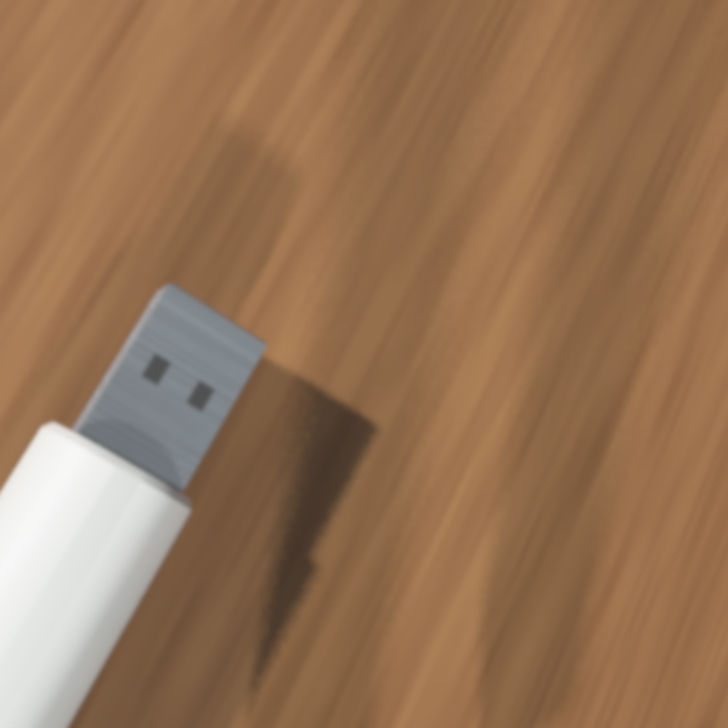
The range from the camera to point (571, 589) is 86 mm.
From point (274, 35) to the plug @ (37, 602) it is 48 mm.
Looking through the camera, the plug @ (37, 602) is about 58 mm away.
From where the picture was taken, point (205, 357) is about 65 mm away.
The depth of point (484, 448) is 83 mm.
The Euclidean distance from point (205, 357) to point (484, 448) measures 29 mm.
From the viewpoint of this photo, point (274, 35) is 77 mm away.
